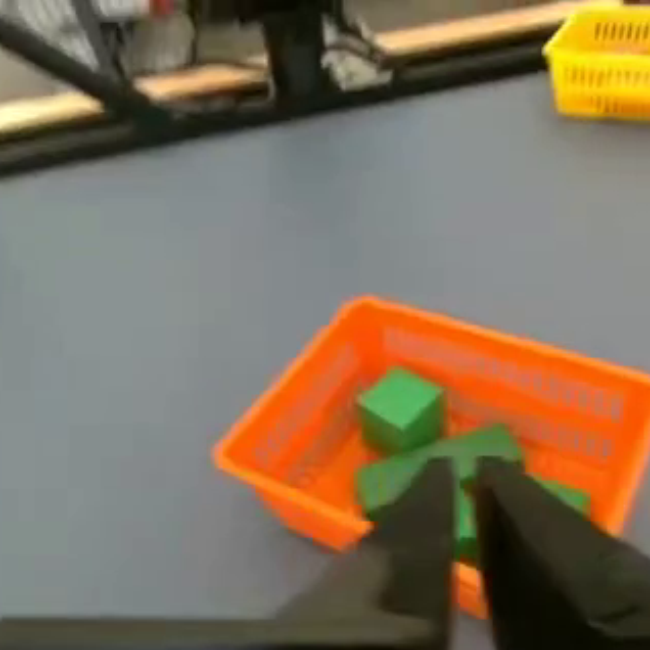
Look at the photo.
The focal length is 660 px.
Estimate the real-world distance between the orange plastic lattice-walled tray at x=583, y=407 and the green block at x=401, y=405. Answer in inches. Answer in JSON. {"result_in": 3.1}
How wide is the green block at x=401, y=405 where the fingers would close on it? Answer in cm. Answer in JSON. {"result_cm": 3.7}
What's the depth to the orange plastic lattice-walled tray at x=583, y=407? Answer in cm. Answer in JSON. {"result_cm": 27.9}
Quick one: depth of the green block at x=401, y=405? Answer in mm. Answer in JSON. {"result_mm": 290}
